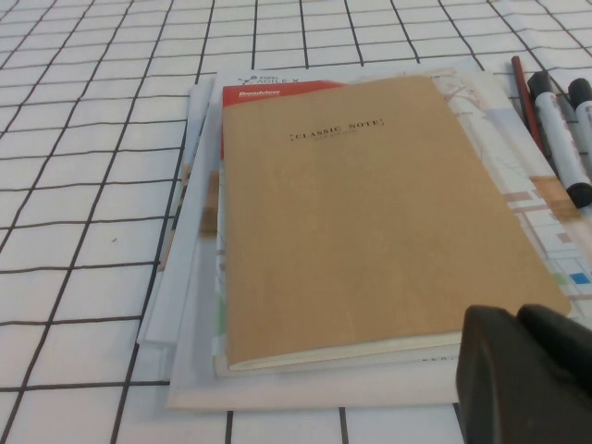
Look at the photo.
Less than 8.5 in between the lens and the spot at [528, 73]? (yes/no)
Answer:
no
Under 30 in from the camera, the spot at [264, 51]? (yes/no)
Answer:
yes
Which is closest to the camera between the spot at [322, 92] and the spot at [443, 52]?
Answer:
the spot at [322, 92]
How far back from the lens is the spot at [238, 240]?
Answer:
10.8 in
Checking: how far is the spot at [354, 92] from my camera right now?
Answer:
14.6 in
